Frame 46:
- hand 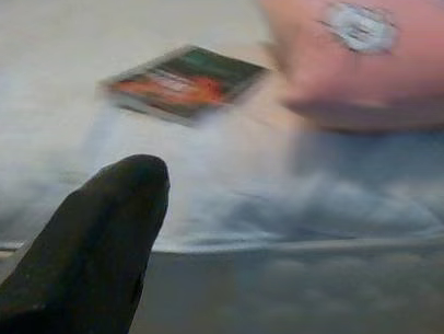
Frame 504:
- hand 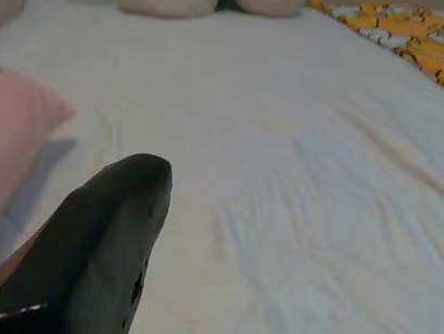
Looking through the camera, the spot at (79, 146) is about 50.0 cm away.
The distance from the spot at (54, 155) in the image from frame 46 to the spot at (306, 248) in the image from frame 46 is 28.9 cm.
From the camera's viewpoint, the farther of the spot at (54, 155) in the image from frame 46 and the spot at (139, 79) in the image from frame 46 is the spot at (139, 79) in the image from frame 46.
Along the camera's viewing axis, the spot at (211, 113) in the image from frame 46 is 56.4 cm out.
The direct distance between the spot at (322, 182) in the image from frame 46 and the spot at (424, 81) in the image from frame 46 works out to 14.7 cm.
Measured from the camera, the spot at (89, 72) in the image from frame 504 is 70.7 cm away.
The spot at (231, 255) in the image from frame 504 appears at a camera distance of 35.4 cm.
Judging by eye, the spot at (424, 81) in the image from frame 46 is 40.5 cm from the camera.
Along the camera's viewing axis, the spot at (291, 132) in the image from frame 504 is 55.5 cm out.
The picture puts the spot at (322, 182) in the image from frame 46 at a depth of 47.4 cm.
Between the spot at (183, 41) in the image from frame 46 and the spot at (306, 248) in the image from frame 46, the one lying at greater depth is the spot at (183, 41) in the image from frame 46.
